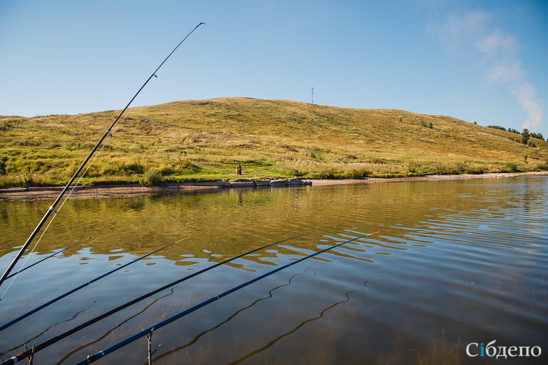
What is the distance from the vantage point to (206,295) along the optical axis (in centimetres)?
488

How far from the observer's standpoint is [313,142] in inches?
2598

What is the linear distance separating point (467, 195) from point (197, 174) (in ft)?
77.6

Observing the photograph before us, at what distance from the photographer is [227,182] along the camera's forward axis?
2900cm

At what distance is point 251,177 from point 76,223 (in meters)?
20.4

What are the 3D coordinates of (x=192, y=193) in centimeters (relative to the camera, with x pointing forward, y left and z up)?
(2391, 640, -87)

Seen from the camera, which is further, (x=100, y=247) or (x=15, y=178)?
(x=15, y=178)

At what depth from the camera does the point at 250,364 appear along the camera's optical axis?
10.6ft

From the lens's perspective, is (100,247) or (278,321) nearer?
(278,321)

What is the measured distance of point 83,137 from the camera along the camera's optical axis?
46.8m

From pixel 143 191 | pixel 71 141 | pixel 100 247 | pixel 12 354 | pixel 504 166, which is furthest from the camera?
pixel 504 166

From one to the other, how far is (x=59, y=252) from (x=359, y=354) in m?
7.32

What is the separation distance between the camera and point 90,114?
252ft

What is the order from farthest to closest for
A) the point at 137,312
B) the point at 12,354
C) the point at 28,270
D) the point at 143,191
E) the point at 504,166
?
the point at 504,166, the point at 143,191, the point at 28,270, the point at 137,312, the point at 12,354

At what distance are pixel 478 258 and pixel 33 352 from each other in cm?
728

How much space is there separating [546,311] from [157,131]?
6446 centimetres

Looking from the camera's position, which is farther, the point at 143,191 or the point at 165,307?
the point at 143,191

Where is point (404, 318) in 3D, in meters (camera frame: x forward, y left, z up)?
(4.03, -1.72, -1.79)

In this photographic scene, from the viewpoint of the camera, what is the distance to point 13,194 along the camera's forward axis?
23828 millimetres

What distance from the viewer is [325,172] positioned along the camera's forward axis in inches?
1416

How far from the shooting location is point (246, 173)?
1357 inches

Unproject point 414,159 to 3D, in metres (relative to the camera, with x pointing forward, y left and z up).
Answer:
(51.84, -23.78, 3.98)

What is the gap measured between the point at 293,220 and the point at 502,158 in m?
72.3
